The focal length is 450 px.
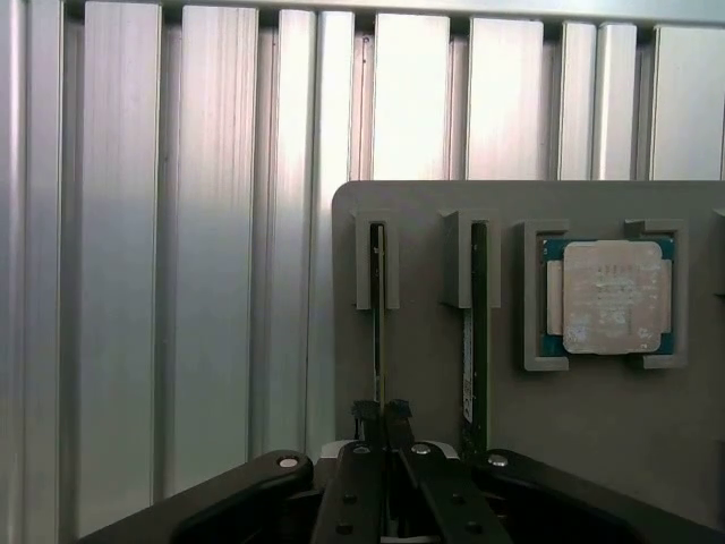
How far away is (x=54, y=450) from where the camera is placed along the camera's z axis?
186mm

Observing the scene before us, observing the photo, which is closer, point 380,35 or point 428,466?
point 428,466

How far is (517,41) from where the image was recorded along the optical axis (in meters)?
0.188

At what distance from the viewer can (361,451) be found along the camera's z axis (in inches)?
4.30

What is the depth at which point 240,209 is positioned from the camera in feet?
0.612

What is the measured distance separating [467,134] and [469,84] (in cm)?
2.1

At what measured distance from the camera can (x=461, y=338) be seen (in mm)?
179

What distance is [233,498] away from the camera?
0.284 ft

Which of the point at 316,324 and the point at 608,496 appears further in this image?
the point at 316,324

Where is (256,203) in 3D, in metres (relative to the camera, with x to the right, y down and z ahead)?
(-0.044, -0.031, 0.188)

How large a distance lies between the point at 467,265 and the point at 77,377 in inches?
6.55

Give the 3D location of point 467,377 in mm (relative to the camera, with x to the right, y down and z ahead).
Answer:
(41, 39, 174)

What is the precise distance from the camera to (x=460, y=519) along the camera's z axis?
7.7 cm

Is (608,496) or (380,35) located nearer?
(608,496)

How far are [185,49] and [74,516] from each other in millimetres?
203

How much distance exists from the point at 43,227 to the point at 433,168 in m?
0.165

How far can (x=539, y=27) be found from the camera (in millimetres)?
188

